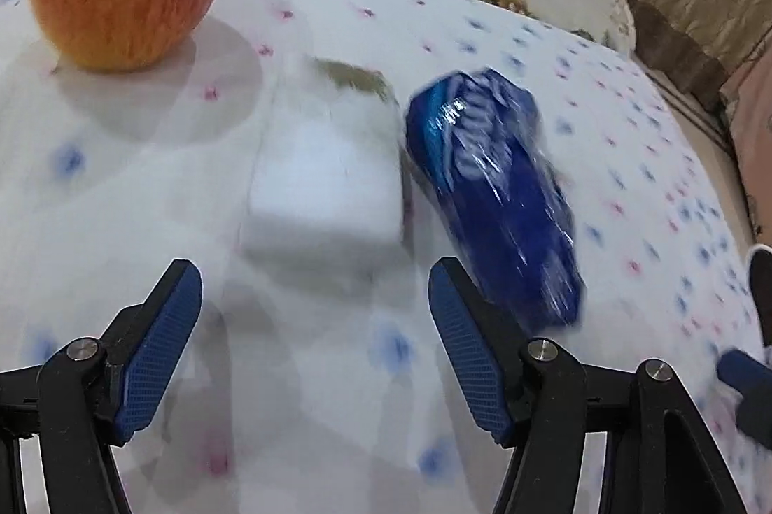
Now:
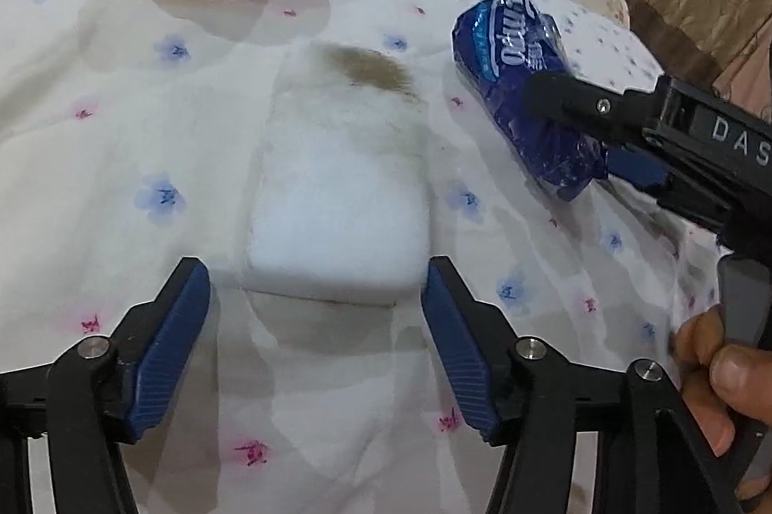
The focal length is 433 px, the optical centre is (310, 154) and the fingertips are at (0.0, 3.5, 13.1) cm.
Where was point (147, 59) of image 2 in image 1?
[40, 178]
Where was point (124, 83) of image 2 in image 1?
[15, 206]
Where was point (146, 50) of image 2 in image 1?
[41, 163]
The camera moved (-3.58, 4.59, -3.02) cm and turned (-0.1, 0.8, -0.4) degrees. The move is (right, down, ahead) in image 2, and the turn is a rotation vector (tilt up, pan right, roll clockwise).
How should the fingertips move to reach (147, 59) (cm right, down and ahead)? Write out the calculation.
In image 1: (40, 178)
Lens distortion: too large to triangulate
Depth by eye ~ 17.0 cm
Right of the camera ~ -6.9 cm
Down from the camera ~ -4.0 cm
Offset = (right, down, depth) - fingertips = (-6.9, -4.0, 17.0) - (0.0, 3.5, 13.1) = (-6.9, -7.5, 3.9) cm
Between the fingers? no
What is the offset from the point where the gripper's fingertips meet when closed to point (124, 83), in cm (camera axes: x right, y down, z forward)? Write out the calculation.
In image 1: (15, 206)
Lens distortion: too large to triangulate
Depth by eye ~ 16.0 cm
Right of the camera ~ -7.4 cm
Down from the camera ~ -2.8 cm
Offset = (right, down, depth) - fingertips = (-7.4, -2.8, 16.0) - (0.0, 3.5, 13.1) = (-7.4, -6.3, 2.9) cm
Between the fingers? no
